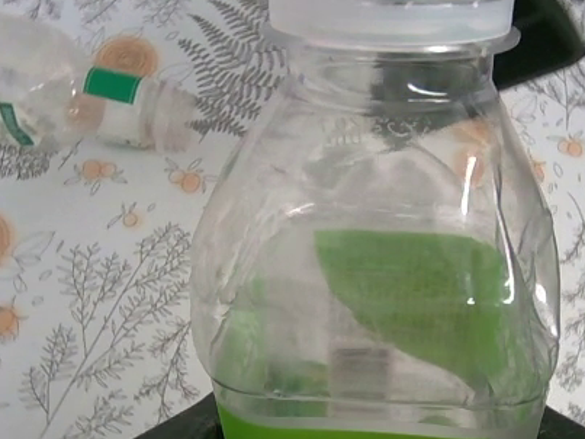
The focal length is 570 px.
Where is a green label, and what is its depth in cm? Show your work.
Pixel: (113, 86)
Endpoints: (86, 78), (135, 91)
Size in the image = √((135 − 86)² + (91 − 78)²) = 51 px
True size ≈ 2.7 cm
Distance = focal length × true size ÷ size in the image = 570 × 2.7 ÷ 51 = 30.2 cm
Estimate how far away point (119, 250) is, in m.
0.338
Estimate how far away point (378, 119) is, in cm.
7.9
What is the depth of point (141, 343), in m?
0.325
